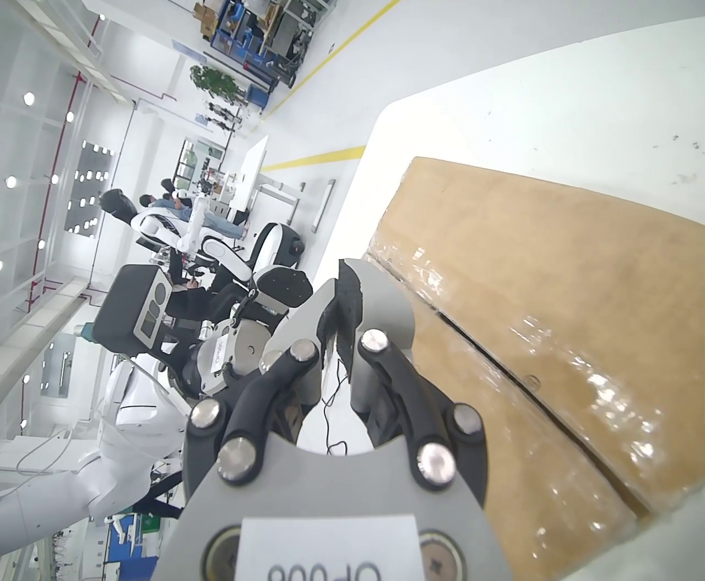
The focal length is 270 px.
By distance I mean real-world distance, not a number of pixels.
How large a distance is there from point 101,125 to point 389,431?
27.958 ft

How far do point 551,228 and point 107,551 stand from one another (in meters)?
7.122

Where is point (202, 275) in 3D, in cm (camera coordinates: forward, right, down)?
(251.6, -136.2, -5.3)

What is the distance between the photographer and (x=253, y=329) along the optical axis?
26.4 cm

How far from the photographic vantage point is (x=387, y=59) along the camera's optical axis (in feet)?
6.644

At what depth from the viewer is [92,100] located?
17.480 feet

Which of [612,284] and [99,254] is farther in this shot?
[99,254]

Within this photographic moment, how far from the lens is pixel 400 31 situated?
197.0cm

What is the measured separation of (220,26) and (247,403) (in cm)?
678.0

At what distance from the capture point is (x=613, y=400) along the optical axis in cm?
11.6

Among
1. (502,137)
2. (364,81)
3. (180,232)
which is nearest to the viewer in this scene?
(502,137)

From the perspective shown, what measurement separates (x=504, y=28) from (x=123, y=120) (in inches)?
308.56

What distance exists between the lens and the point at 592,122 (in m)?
0.280

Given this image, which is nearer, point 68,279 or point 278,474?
point 278,474

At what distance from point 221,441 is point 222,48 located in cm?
681.3

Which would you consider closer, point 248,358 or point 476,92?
point 248,358

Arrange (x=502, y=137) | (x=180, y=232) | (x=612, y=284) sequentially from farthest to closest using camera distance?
(x=180, y=232)
(x=502, y=137)
(x=612, y=284)

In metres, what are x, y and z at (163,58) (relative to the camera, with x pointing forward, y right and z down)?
(5.307, -3.900, -4.845)

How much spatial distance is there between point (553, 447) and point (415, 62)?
2257 mm

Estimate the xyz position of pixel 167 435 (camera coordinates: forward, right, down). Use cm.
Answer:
(30.9, -21.3, 18.6)

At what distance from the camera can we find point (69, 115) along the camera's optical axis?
16.923ft

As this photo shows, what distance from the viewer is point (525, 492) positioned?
138 mm

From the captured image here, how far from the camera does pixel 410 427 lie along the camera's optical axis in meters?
0.063
